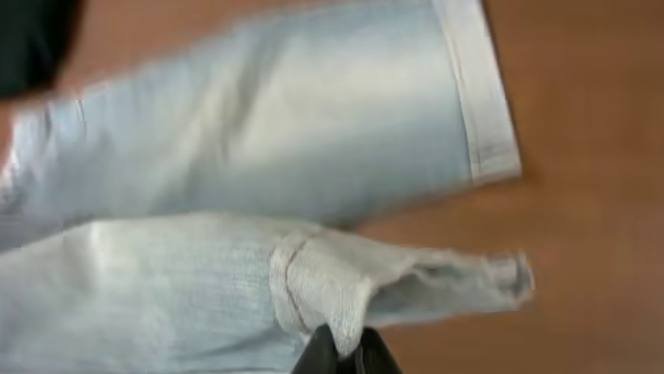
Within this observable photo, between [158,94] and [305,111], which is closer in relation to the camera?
[305,111]

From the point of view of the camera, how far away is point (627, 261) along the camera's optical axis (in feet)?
0.88

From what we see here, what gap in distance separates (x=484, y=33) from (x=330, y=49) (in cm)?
13.9

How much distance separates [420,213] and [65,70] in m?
0.48

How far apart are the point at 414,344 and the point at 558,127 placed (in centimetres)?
19.1

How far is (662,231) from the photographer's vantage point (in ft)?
0.87

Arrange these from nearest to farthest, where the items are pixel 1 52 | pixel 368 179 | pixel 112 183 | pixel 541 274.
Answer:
1. pixel 541 274
2. pixel 368 179
3. pixel 112 183
4. pixel 1 52

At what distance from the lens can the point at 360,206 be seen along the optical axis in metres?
0.35

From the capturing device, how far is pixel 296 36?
0.42 m

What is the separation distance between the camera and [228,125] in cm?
41.9

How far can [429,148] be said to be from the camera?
0.34 metres

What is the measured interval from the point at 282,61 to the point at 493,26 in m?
0.20

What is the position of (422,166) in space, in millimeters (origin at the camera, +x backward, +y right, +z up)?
(-336, 73, 16)

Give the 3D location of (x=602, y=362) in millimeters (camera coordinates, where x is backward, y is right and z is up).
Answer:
(-257, 171, -111)

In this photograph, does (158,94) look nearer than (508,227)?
No

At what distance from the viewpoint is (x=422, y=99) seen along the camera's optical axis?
0.35 m

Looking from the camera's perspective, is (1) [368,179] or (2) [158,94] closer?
(1) [368,179]

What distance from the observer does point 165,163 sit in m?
0.43

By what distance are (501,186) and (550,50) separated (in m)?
0.12

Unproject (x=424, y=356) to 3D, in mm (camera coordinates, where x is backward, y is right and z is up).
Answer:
(-297, 65, -119)

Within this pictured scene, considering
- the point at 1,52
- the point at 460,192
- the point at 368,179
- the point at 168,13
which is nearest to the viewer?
the point at 460,192

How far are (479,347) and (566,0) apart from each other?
277mm

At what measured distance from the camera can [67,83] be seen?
529 millimetres
